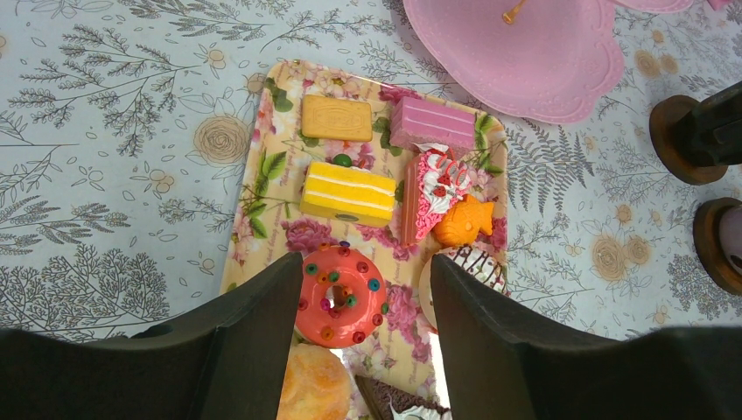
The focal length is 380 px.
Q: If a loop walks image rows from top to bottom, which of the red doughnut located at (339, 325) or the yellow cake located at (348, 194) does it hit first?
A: the yellow cake
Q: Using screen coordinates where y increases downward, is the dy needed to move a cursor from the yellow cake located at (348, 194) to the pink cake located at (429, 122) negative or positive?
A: negative
